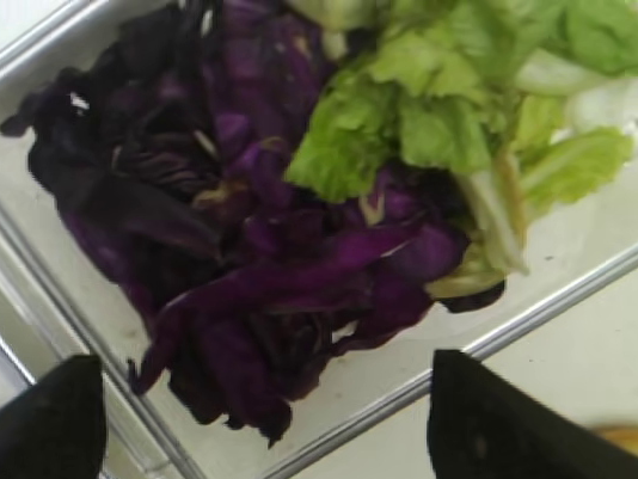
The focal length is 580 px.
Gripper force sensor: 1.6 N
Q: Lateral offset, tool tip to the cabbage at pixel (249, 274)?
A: left by 4 mm
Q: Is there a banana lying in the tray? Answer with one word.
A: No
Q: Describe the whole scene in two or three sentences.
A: A light-coloured tray with shiny edges holds a pile of dark purple leaves, with pale green leaves heaped beside it at the upper right. Two dark gripper fingers show at the bottom corners of the view. Part of a yellowish-brown object is visible near the lower right edge.
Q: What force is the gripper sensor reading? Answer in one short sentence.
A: The gripper force sensor reads 1.6 N.
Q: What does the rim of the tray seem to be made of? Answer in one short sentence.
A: It seems to be made of shiny metal or a clear, glossy plastic.
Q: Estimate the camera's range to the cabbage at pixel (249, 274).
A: 166 mm
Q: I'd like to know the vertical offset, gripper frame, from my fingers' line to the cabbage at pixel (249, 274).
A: up by 6 mm
